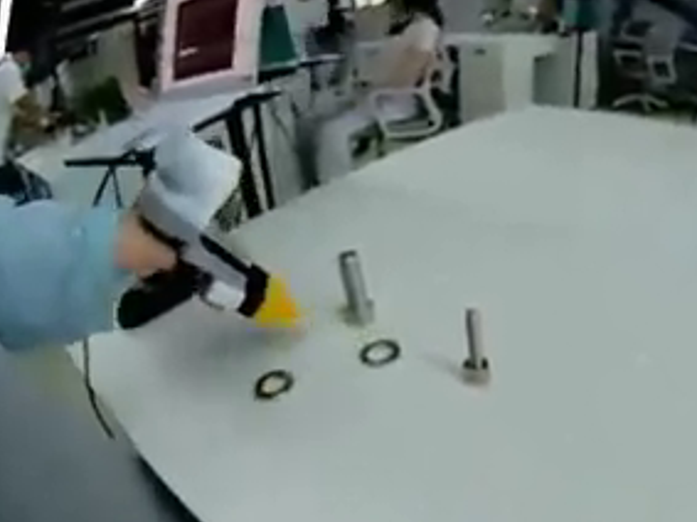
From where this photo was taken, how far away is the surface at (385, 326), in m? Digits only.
0.481
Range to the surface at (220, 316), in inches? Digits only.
22.3
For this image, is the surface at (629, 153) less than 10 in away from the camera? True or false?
False
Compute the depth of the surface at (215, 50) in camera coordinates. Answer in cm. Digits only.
87.9
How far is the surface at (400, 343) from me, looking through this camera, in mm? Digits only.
452
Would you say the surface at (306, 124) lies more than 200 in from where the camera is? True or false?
False
